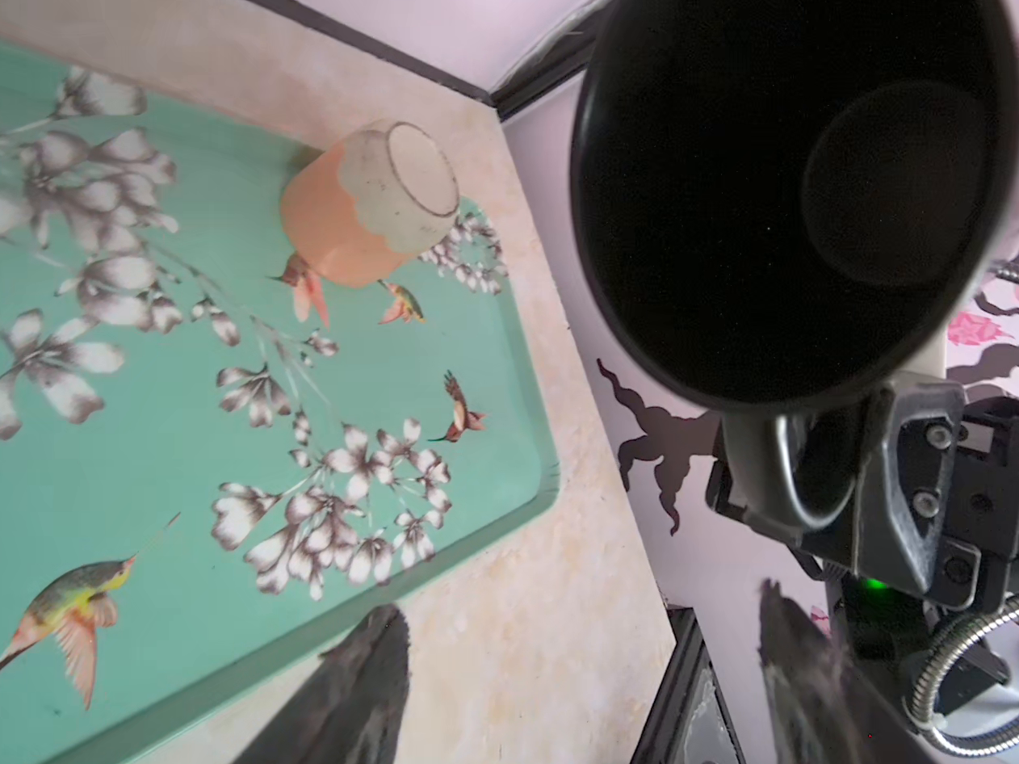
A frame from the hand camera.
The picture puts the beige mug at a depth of 35 centimeters.
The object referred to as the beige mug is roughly 12 centimeters long.
